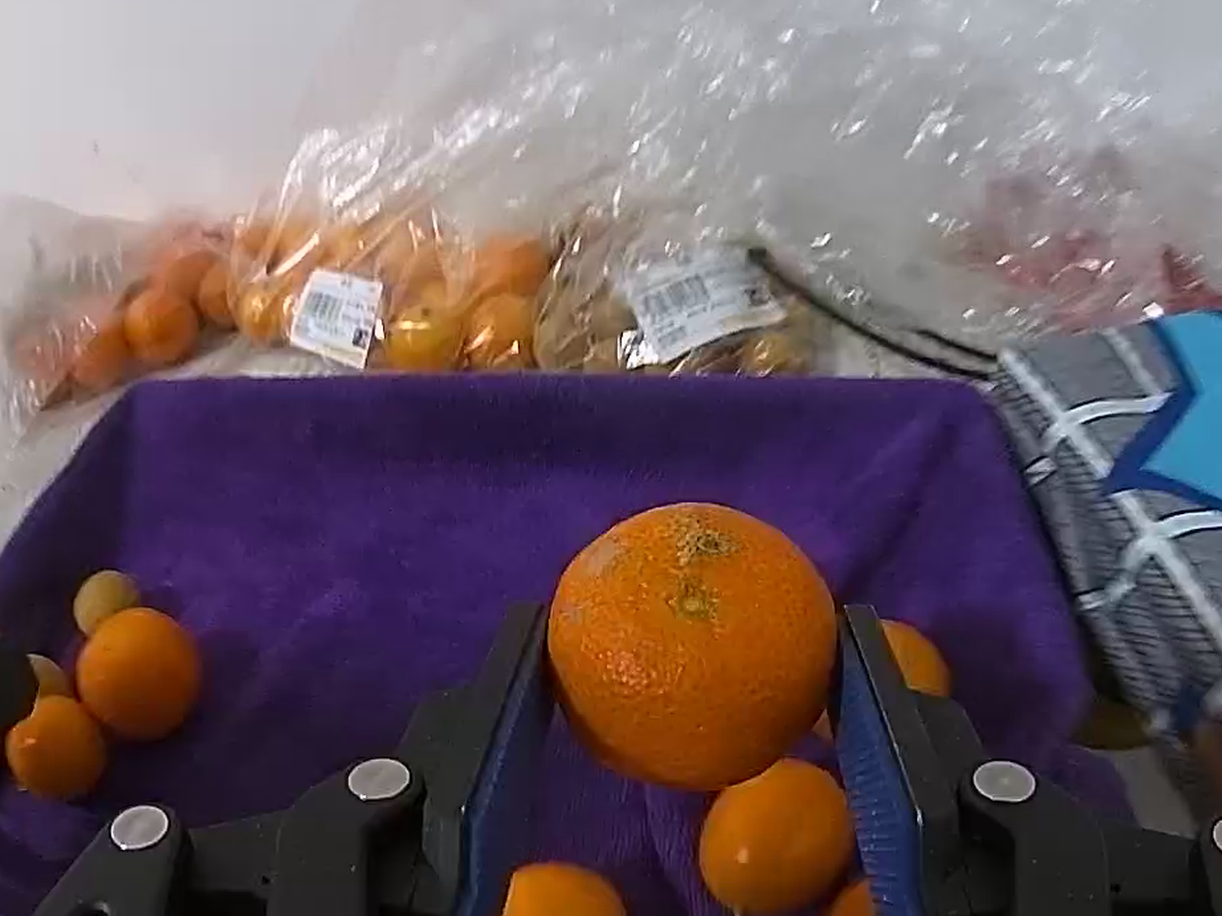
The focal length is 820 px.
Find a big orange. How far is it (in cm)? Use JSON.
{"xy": [693, 626], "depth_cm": 10.1}
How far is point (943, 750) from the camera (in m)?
0.085
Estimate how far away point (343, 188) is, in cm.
35.7
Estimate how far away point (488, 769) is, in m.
0.081
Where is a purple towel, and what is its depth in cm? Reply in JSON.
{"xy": [341, 536], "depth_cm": 25.7}
